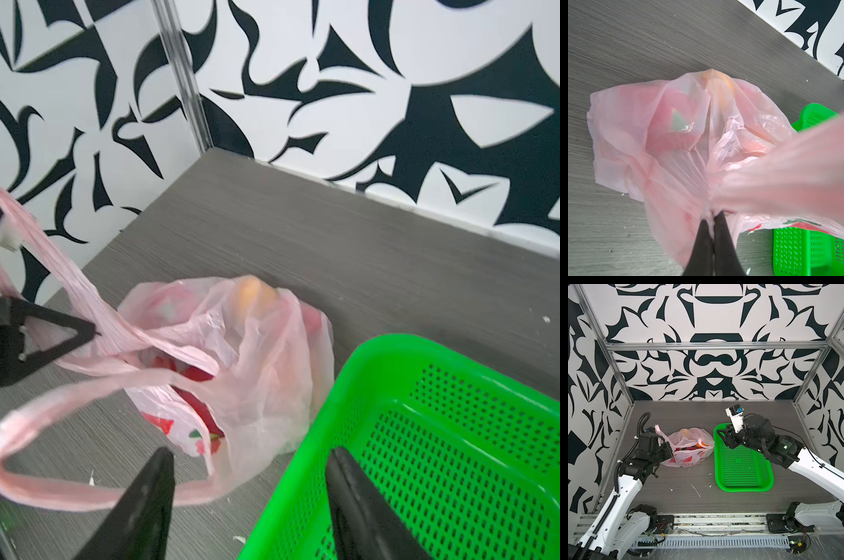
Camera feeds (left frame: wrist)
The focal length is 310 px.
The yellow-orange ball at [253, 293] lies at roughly 42 centimeters from the camera.
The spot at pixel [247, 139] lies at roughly 73 centimeters from the camera.
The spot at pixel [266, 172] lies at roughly 71 centimeters from the camera.
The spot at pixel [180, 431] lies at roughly 34 centimeters from the camera.
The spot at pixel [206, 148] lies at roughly 80 centimeters from the camera.
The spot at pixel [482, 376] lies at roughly 32 centimeters from the camera.
